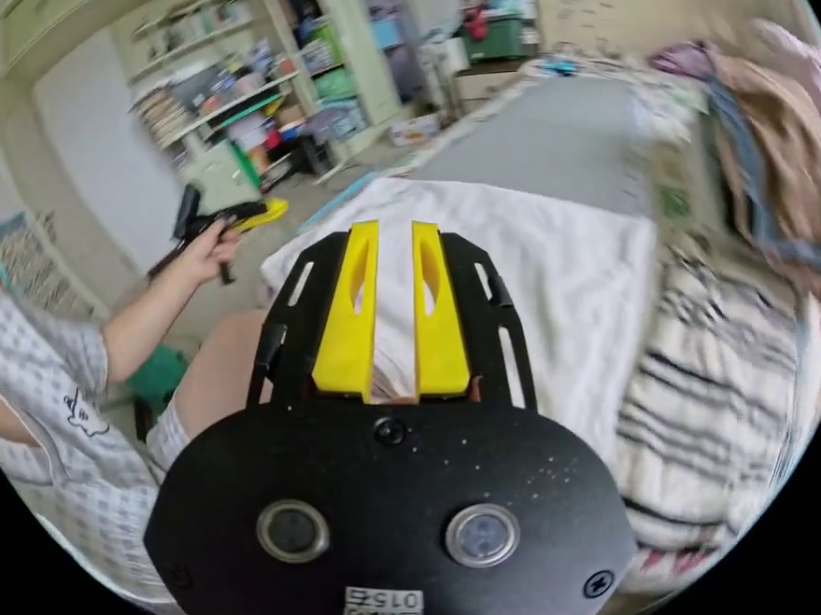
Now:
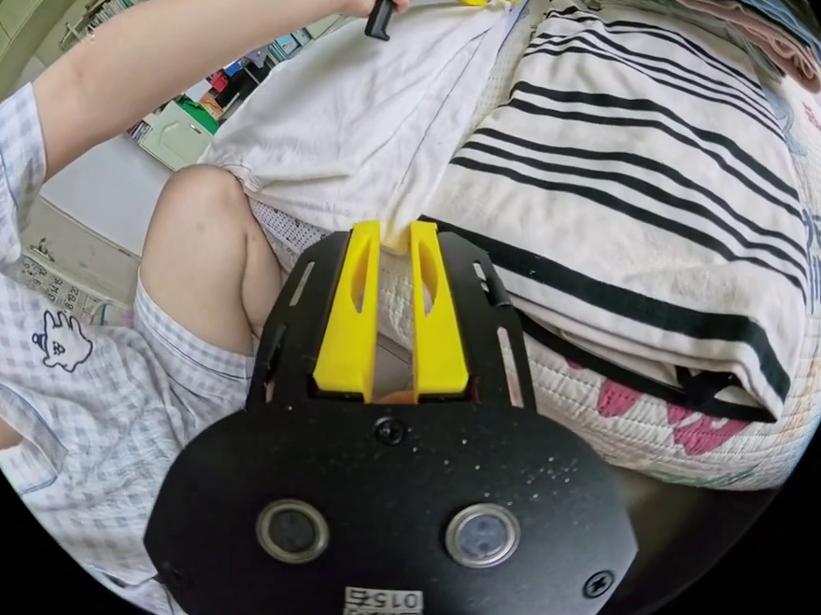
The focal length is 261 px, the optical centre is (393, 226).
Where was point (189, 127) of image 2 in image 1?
[231, 173]
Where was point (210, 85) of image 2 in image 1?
[263, 139]
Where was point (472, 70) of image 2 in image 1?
[619, 325]
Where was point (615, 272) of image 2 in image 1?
out of view
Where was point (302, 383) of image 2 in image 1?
on the gripper
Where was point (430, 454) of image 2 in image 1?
on the gripper
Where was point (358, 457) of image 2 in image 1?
on the gripper
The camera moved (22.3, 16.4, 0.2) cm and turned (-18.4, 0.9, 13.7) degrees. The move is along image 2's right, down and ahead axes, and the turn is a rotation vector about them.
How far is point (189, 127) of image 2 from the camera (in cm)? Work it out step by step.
Match in image 1: (231, 173)
Lens distortion: too large to triangulate
Depth by eye: about 187.7 cm
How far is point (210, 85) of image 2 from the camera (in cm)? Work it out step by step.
Match in image 1: (263, 139)
Lens distortion: too large to triangulate
Depth by eye: about 210.1 cm
